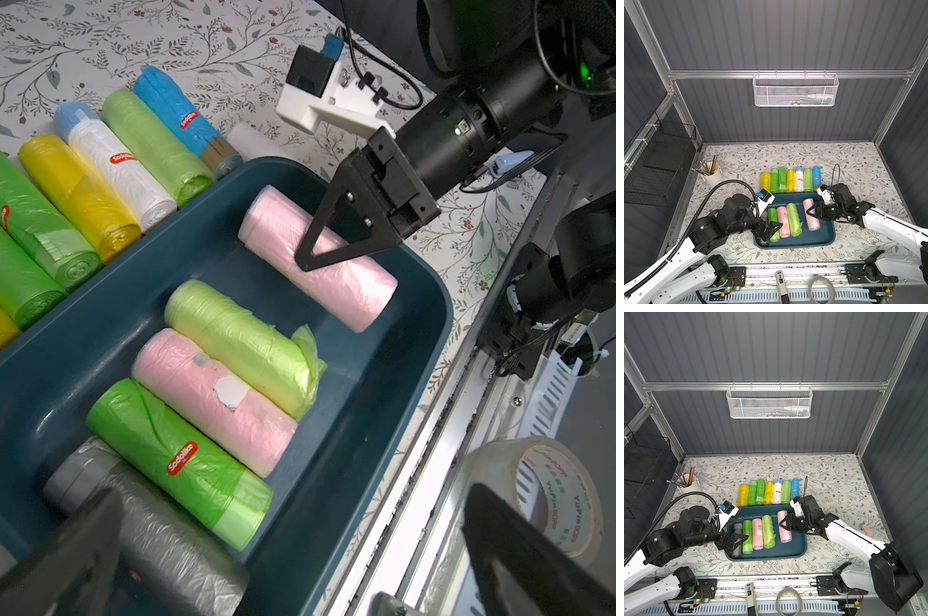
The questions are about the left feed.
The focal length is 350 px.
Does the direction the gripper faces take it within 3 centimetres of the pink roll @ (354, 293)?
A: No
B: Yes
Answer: A
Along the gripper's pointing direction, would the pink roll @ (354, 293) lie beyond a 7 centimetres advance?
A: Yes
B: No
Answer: A
